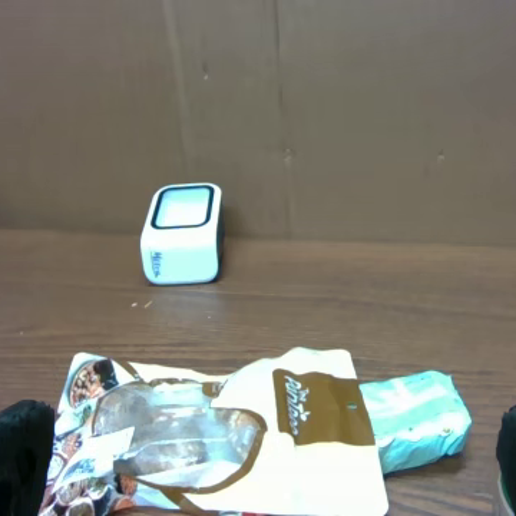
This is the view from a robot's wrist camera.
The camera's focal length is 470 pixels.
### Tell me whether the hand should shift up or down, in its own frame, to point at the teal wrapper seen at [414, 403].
down

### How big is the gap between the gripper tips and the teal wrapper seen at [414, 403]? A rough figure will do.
roughly 25 cm

